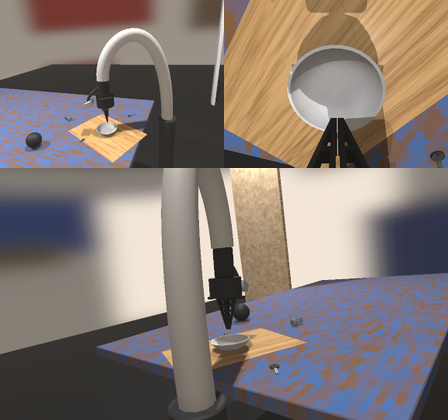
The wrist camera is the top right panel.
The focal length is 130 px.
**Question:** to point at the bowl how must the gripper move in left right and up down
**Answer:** The offset is 0.0in to the left and 0.4in up.

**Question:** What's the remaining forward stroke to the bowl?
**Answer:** Roughly 1.9in.

